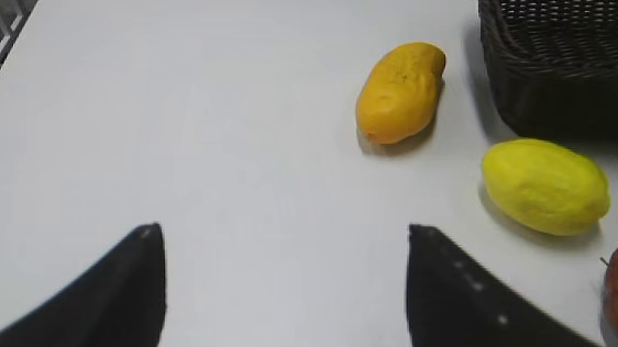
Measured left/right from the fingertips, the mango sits 10.2 cm right.
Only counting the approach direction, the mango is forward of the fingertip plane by 32.4 cm.
